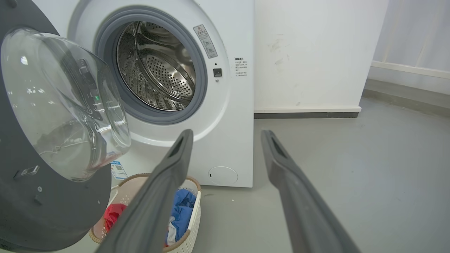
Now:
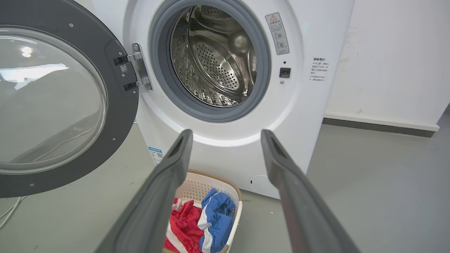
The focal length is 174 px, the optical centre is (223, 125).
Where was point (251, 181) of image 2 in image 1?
[210, 175]
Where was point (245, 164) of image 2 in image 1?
[202, 159]
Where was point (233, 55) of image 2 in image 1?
[182, 65]
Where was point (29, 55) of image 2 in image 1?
out of view
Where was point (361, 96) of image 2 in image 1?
[297, 91]
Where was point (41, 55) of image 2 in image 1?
out of view
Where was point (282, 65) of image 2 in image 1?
[214, 66]
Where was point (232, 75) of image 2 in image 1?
[184, 83]
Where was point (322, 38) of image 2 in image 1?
[238, 42]
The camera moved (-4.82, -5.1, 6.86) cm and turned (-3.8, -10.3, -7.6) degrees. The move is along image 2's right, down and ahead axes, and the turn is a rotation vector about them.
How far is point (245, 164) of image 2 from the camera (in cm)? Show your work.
Same point in image 1: (202, 159)
Lens distortion: small
With the camera's turn undone = (202, 159) rotated by (3.8, 10.3, 7.6) degrees = (230, 146)
Disparity in y = 146 - 164 = -18 px
Pixels from centre = 146 - 125 = 21 px
Depth = (focal length * move down - pixels from centre * move ahead) / disparity = (174 * (-5.1) - 21 * 6.86) / (-18) = (-887.4 - 144.06) / (-18) = -1031.46 / (-18) = 57.3 cm
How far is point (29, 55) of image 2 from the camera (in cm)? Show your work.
Same point in image 1: out of view, so can't triangulate
Depth: about 33.1 cm
